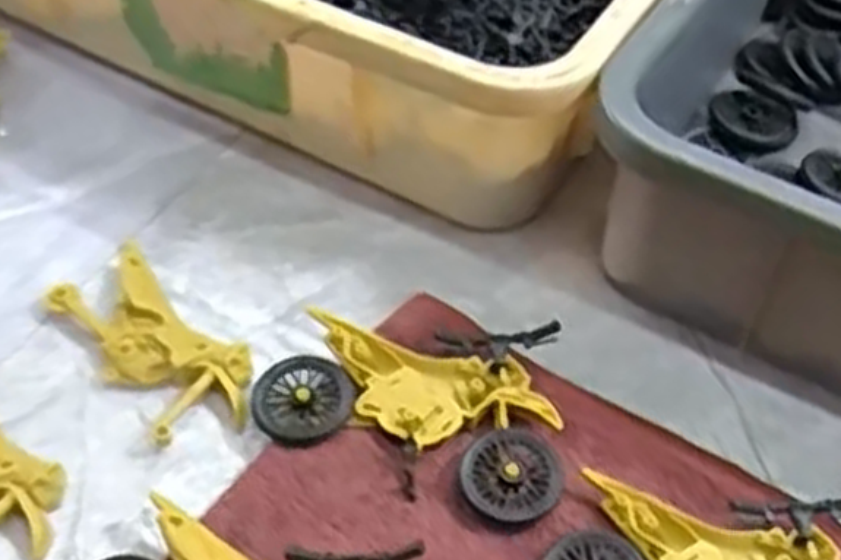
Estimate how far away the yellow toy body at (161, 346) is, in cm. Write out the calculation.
Edges: (114, 265), (243, 426)
Actual span ≈ 8.2 cm
Span in pixels = √((243 - 114)² + (426 - 265)²) = 206 px
Focal length ≈ 1140 px
Depth = focal length · actual span / span in pixels = 1140 · 8.2 / 206 = 45.4 cm
